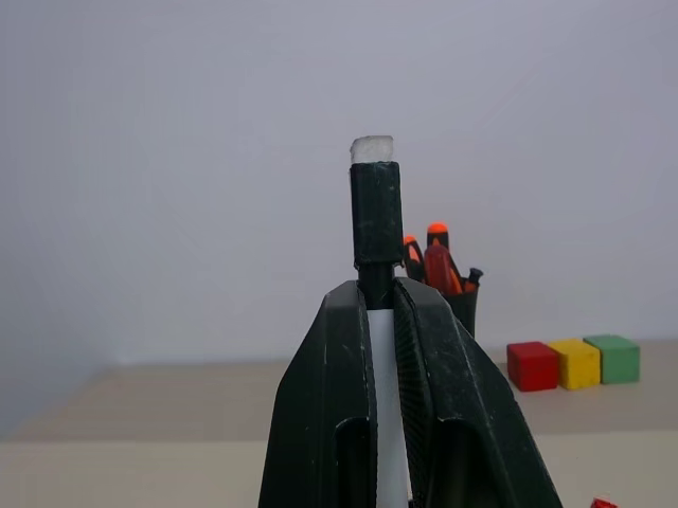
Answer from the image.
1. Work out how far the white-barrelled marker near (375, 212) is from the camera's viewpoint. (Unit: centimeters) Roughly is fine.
10 cm
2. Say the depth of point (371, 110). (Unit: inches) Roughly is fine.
21 in
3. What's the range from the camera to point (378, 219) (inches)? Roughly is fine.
4 in
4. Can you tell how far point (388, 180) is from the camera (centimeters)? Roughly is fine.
10 cm
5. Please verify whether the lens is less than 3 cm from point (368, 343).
No
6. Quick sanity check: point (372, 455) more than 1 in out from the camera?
Yes
